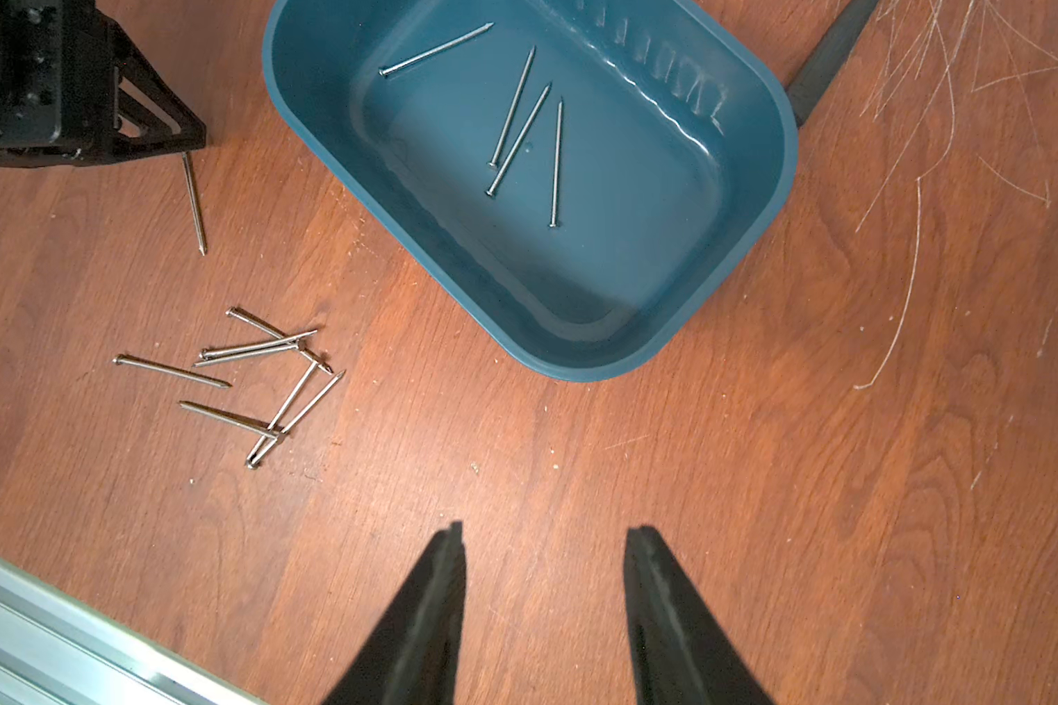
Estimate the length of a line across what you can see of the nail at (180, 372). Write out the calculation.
Real size ≈ 7.5 cm
Edge pixels: (114, 358), (230, 384)
Size in the image = sqrt((230 - 114)^2 + (384 - 358)^2) = 119 px
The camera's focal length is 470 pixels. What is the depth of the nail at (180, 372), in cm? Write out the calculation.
Depth = focal length * real size / size in the image = 470 * 7.5 / 119 = 29.6 cm
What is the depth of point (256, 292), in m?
0.282
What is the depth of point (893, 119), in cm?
26.0
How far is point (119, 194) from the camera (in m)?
0.294
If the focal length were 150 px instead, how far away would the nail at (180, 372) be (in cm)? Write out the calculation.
Depth = focal length * real size / size in the image = 150 * 7.5 / 119 = 9.5 cm
